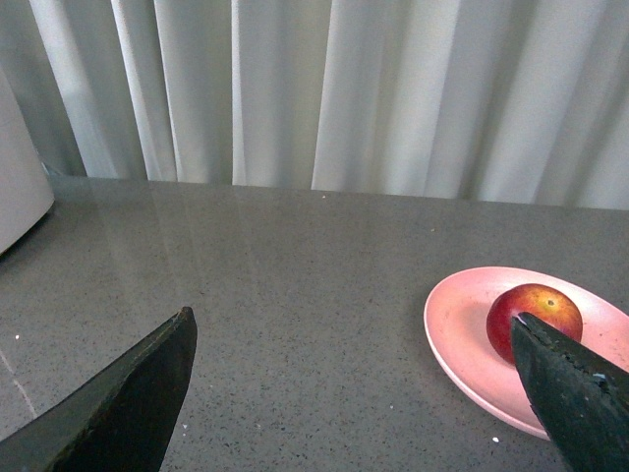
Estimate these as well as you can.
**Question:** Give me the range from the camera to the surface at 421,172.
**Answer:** roughly 70 cm

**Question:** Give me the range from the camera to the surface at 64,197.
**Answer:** roughly 73 cm

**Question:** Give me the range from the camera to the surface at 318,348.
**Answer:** roughly 41 cm

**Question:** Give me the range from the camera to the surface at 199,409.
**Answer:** roughly 35 cm

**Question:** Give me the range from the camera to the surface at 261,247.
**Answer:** roughly 58 cm

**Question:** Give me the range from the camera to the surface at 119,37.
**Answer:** roughly 64 cm

